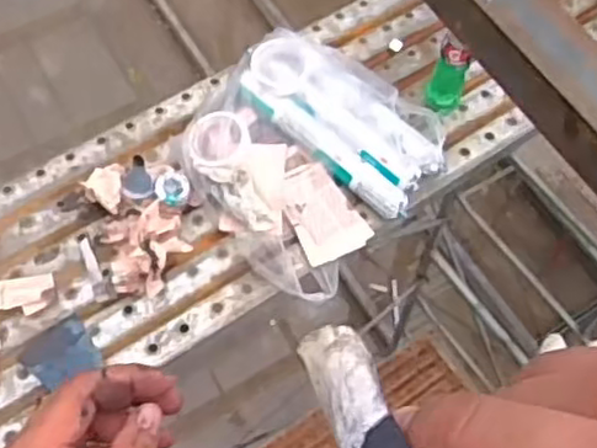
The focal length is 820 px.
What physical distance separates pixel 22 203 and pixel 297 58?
473 millimetres

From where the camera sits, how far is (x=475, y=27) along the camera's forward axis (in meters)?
0.429

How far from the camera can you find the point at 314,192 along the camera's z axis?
1239mm

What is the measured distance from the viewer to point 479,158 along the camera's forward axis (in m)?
1.272

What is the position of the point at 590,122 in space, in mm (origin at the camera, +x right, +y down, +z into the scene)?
(139, -49, 384)

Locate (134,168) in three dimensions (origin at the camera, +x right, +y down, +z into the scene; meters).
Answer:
(-0.238, -0.087, 1.209)

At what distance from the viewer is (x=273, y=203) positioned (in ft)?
4.066

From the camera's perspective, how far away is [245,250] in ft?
3.961

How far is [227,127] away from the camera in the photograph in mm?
1270

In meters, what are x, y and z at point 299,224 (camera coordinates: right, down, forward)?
(0.004, -0.004, 1.226)

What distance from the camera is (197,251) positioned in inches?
47.98

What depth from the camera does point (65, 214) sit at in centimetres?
122.7

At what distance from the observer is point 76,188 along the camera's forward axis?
1.234m
